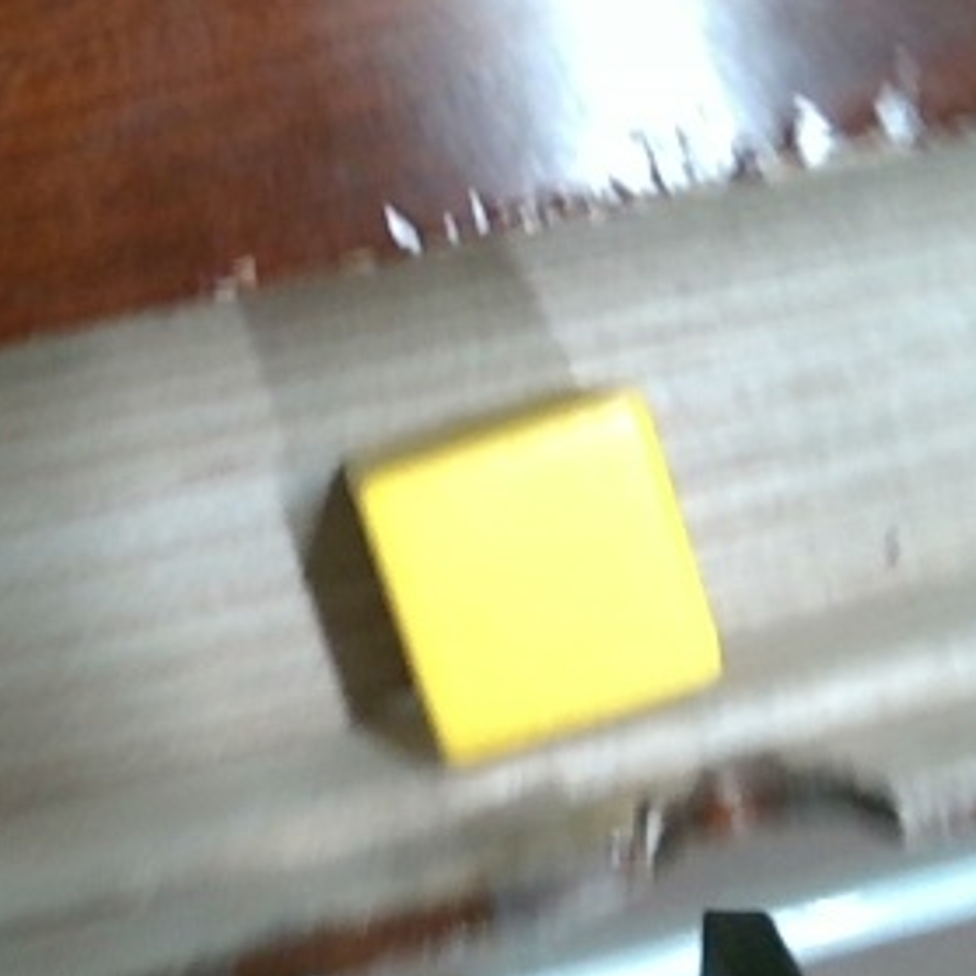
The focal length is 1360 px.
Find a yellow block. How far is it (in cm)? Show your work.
Pixel: (529, 547)
Edges: (492, 423), (587, 724)
Size in the image = √((587 − 492)² + (724 − 423)²) = 316 px
Physical size ≈ 5.2 cm
Distance = focal length × physical size / size in the image = 1360 × 5.2 / 316 = 22.4 cm
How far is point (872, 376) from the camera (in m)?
0.271
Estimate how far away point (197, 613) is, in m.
0.265
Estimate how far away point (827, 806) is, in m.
0.221
